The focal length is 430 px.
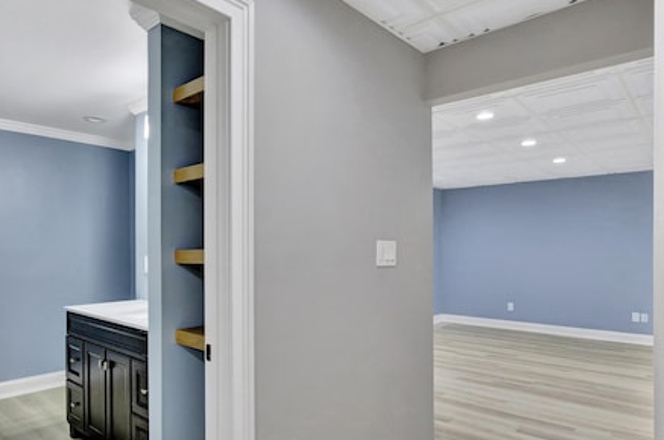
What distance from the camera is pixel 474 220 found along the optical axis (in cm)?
832

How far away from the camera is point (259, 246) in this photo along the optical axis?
1.55 m

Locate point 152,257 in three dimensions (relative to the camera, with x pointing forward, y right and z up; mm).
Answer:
(2084, -906, -188)

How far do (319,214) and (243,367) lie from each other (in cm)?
70

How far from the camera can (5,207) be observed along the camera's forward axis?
378 centimetres

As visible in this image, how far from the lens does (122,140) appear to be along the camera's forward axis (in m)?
4.62

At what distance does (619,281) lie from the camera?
7.06m

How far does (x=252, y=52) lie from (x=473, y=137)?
11.6 feet

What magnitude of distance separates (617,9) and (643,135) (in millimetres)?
3096

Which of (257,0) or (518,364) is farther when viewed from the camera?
(518,364)

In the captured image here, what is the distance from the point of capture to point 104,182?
458 cm

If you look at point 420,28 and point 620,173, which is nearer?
point 420,28

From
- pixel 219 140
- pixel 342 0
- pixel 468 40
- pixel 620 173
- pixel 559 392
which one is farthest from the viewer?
pixel 620 173

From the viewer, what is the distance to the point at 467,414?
3643 millimetres

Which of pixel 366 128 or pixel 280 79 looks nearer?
pixel 280 79

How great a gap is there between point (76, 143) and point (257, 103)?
12.2ft

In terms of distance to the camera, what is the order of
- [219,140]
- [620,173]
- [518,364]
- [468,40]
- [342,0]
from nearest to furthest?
[219,140] → [342,0] → [468,40] → [518,364] → [620,173]

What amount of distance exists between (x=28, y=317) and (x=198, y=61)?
3296 millimetres

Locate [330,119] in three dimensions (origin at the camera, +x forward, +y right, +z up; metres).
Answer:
(1.92, -0.02, 0.44)

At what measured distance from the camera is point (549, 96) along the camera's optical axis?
3440 millimetres

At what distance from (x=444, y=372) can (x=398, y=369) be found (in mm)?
2941

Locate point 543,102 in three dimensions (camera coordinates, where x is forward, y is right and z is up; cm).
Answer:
(358, 160, 90)

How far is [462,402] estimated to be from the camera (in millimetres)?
3947
